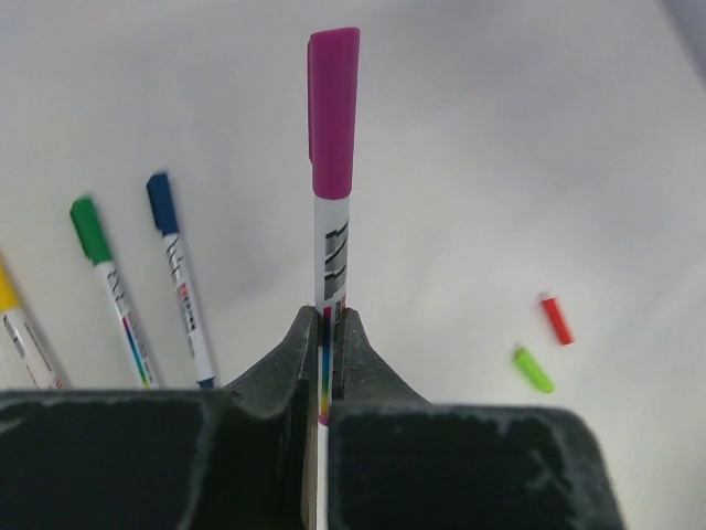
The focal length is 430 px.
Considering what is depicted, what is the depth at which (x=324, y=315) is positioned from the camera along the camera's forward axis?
5.18 inches

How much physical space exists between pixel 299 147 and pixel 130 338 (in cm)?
17.2

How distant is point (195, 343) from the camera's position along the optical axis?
10.32 inches

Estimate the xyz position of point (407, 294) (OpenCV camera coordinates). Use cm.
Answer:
(4.2, 2.0, 32.5)

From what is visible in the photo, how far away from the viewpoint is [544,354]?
0.356 metres

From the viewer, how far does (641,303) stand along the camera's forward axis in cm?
40.5

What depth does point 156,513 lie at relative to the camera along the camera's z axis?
2.9cm

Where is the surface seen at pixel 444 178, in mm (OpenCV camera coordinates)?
(76, -74, 356)

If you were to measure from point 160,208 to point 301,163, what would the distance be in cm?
10.3

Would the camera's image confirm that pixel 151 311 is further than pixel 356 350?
Yes

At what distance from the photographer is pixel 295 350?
4.09 inches

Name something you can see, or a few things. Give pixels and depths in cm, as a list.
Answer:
- white pen [332, 248]: 11.9 cm

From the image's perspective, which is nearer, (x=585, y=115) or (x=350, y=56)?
(x=350, y=56)

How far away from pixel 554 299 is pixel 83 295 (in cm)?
34.8

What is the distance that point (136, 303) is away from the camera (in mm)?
262

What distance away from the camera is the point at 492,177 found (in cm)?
37.4

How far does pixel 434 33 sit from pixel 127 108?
0.868ft

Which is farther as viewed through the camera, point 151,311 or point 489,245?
point 489,245
